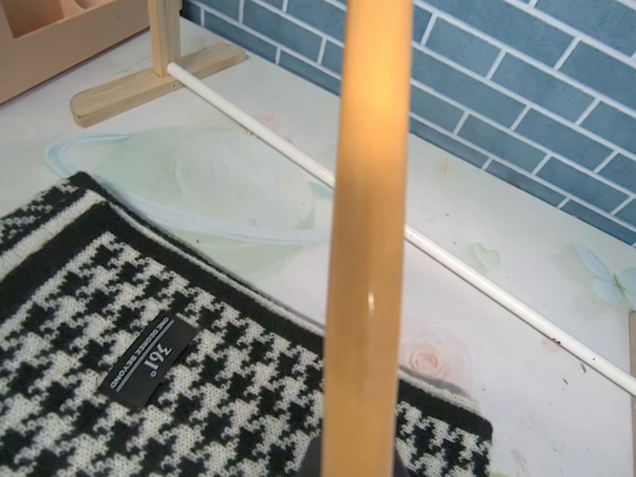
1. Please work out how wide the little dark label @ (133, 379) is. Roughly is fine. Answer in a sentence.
Width-wise, the little dark label @ (133, 379) comes in at 3 cm.
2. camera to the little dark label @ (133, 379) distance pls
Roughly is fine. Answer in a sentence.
Relative to the camera, the little dark label @ (133, 379) sits at a depth of 22 cm.
